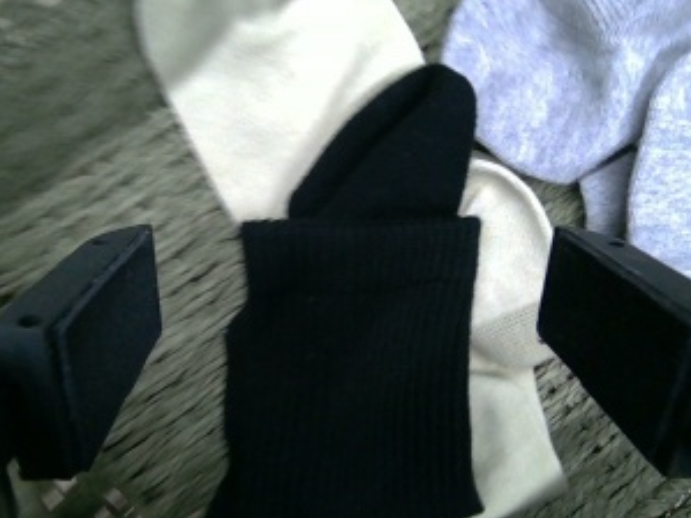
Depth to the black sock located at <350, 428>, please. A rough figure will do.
Approx. 148 millimeters
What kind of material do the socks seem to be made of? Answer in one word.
Fabric
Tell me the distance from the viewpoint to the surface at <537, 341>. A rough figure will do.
Approx. 160 millimeters
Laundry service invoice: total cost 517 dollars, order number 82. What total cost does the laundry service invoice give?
517 dollars
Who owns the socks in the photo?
Can't tell from the photo.
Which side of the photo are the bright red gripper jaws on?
The gripper jaws are black, not red, and there is one on each side.
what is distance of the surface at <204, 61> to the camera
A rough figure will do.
Approx. 157 millimeters
